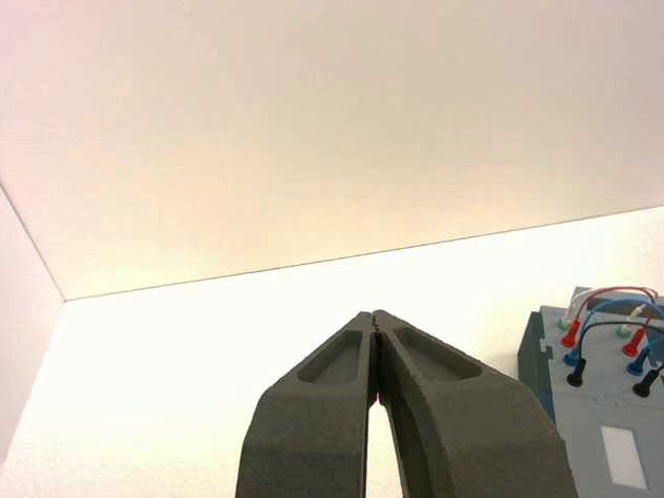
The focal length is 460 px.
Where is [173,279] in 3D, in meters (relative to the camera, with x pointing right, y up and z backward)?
(-0.231, -0.044, -0.674)

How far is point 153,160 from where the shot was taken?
0.560m

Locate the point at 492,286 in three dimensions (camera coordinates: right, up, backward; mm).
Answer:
(222, -52, -627)

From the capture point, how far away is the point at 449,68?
1.811 ft

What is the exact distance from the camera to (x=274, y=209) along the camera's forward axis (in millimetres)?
631

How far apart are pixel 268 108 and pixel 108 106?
6.96 inches

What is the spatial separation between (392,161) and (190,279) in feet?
1.107

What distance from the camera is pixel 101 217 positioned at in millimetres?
595

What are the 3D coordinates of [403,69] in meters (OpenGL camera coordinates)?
(0.086, 0.215, -0.544)

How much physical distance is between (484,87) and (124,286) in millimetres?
566

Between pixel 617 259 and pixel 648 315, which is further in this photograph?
pixel 617 259

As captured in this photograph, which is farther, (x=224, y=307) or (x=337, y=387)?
(x=224, y=307)

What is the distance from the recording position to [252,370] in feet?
1.801

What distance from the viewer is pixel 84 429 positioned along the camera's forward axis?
504 mm

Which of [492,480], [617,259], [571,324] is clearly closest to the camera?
[492,480]

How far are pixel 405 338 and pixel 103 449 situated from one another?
1.613 ft

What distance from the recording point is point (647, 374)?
0.398 m

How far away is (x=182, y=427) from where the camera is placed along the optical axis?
1.634 feet

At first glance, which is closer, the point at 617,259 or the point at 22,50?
the point at 22,50

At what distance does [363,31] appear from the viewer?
1.674ft

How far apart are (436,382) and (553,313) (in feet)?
1.445

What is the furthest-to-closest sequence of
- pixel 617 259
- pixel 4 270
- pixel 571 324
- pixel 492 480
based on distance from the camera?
pixel 617 259 → pixel 4 270 → pixel 571 324 → pixel 492 480

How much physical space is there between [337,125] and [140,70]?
229 mm
